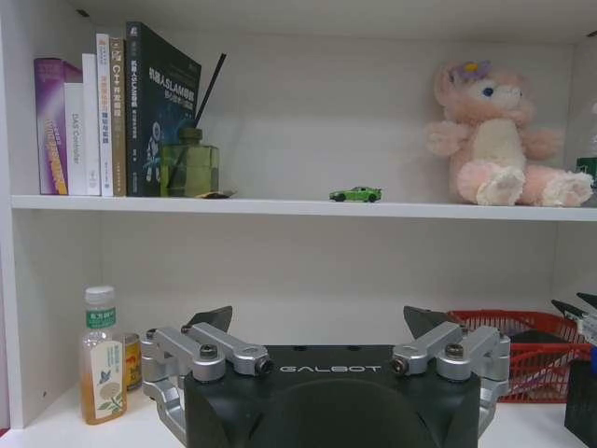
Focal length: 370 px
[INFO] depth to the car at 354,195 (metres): 0.573
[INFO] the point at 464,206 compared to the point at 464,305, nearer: point at 464,206
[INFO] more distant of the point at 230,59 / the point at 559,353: point at 230,59
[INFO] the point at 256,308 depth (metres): 0.775
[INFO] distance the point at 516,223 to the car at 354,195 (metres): 0.426
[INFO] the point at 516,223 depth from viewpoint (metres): 0.773
